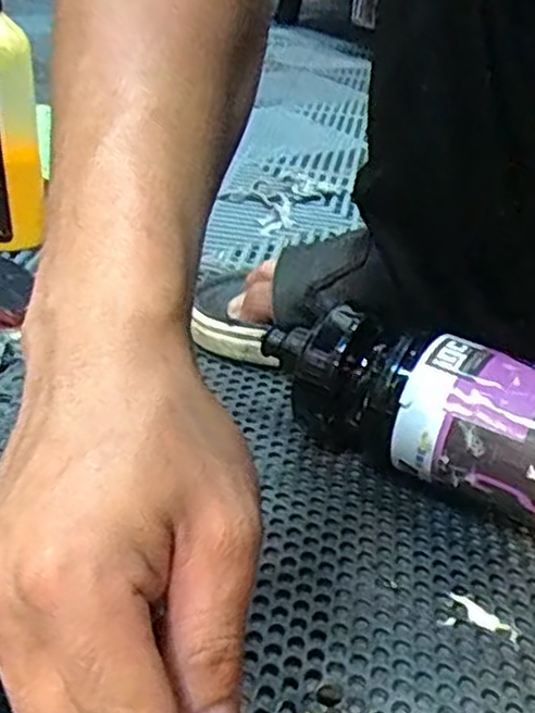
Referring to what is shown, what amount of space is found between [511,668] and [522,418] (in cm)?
11.7

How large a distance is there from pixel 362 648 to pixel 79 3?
0.278 meters

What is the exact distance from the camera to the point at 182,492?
214 millimetres

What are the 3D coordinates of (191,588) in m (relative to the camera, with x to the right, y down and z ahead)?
(-0.020, 0.063, 0.213)

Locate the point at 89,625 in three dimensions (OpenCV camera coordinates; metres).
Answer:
(-0.042, 0.065, 0.191)

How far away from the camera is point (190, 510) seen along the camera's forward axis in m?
0.214

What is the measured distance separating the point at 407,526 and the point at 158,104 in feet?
0.804

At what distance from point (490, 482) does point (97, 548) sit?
0.248 m

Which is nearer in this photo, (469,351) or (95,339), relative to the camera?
(95,339)

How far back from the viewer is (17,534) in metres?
0.208

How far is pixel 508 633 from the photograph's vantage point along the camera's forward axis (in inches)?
13.79

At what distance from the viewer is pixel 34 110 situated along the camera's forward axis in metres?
0.665

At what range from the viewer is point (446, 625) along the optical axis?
354 mm

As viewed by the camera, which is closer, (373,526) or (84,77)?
(84,77)

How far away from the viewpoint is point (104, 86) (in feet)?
0.946

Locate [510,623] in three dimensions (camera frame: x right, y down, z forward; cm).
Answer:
(11.2, 12.4, 35.6)

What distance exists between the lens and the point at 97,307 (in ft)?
0.818

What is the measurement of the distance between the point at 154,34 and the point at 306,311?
0.245 metres

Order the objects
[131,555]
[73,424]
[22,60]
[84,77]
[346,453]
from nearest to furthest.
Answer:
[131,555] < [73,424] < [84,77] < [346,453] < [22,60]

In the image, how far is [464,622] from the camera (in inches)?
14.00

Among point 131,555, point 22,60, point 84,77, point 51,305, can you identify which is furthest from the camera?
point 22,60

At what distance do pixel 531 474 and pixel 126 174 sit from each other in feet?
0.757

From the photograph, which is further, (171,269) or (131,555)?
(171,269)
